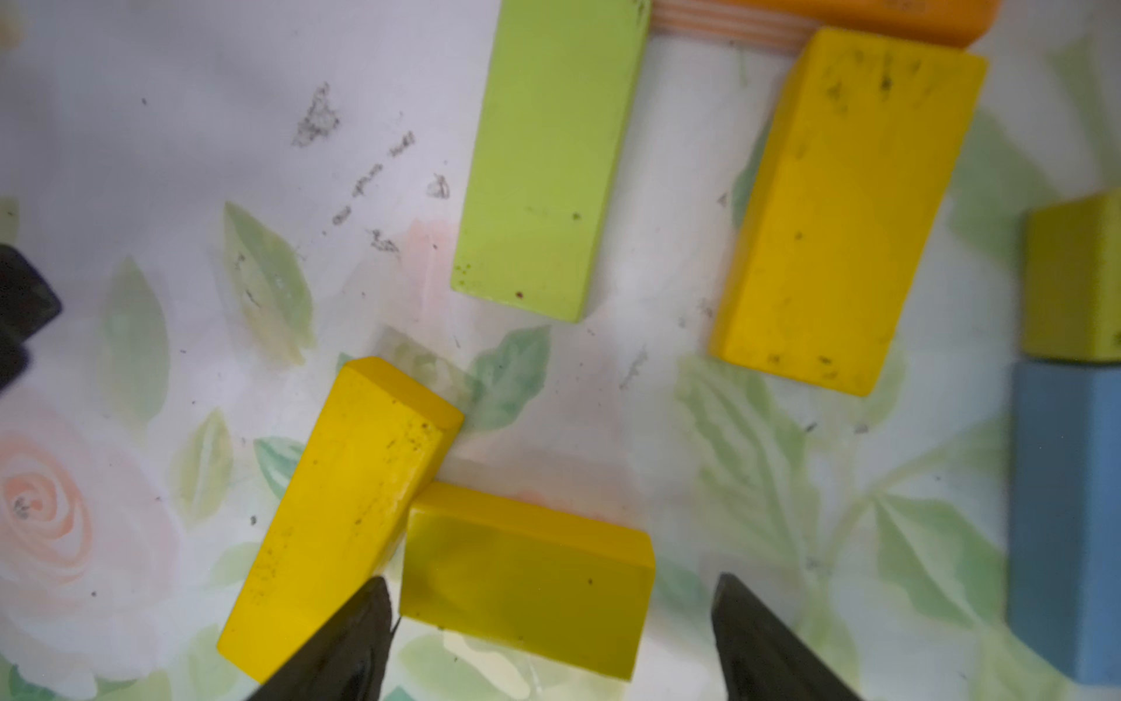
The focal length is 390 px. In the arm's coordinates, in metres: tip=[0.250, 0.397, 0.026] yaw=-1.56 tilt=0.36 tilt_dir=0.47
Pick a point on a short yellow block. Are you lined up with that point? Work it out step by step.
Short yellow block: pixel (528, 582)
Where the gripper would land: (553, 587)
Gap right in the image ≈ -0.007 m
Gap up in the image ≈ 0.001 m
Image right, in the arm's axes = (cos(yaw), sin(yaw)) = (cos(-1.56), sin(-1.56)) = (0.011, -1.000)
Image up, in the arm's axes = (-sin(yaw), cos(yaw)) = (1.000, 0.011)
Move = gap right × image right + gap up × image up = -0.007 × (0.011, -1.000) + 0.001 × (1.000, 0.011) = (0.001, 0.007) m
New position = tip + move = (0.250, 0.397) + (0.001, 0.007) = (0.251, 0.404) m
Length of the move = √(0.001² + 0.007²) = 0.007 m
Lined up (within 0.02 m)? 0.007 < 0.02, so yes
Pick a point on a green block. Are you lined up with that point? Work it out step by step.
Green block: pixel (546, 151)
Where the gripper would land: (553, 587)
Gap right in the image ≈ -0.002 m
Gap up in the image ≈ 0.092 m
Image right, in the arm's axes = (cos(yaw), sin(yaw)) = (cos(-1.56), sin(-1.56)) = (0.011, -1.000)
Image up, in the arm's axes = (-sin(yaw), cos(yaw)) = (1.000, 0.011)
Move = gap right × image right + gap up × image up = -0.002 × (0.011, -1.000) + 0.092 × (1.000, 0.011) = (0.092, 0.003) m
New position = tip + move = (0.250, 0.397) + (0.092, 0.003) = (0.342, 0.400) m
Length of the move = √(0.092² + 0.003²) = 0.092 m
Lined up (within 0.02 m)? 0.092 ≥ 0.02, so no
